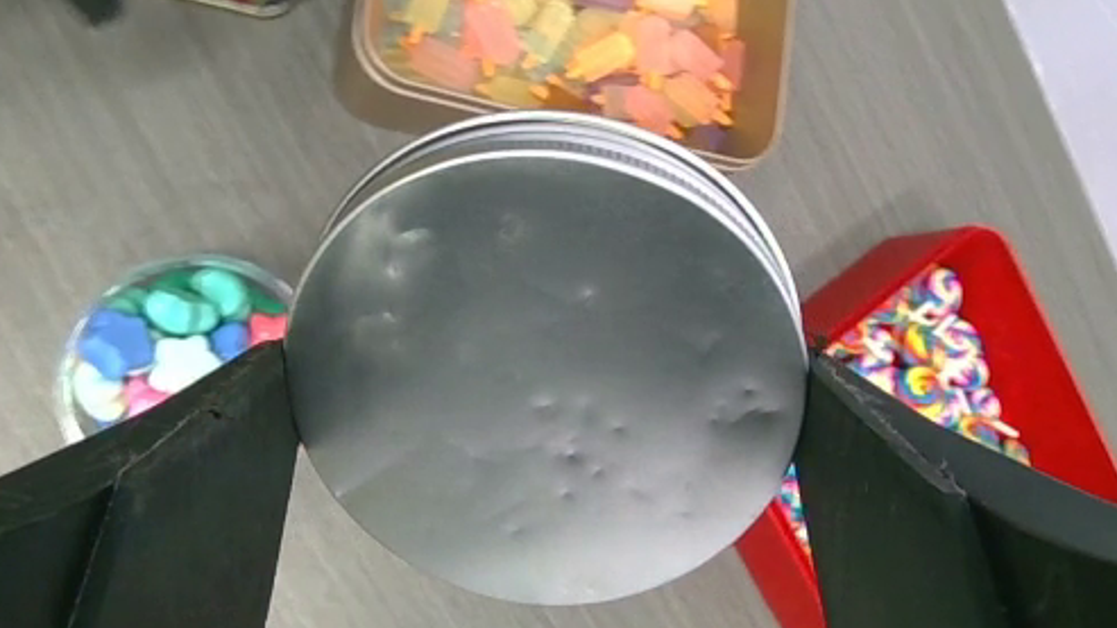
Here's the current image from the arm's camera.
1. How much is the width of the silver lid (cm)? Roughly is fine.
8cm
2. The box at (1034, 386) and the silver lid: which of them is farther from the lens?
The box
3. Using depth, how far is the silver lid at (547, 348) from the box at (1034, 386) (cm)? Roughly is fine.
42cm
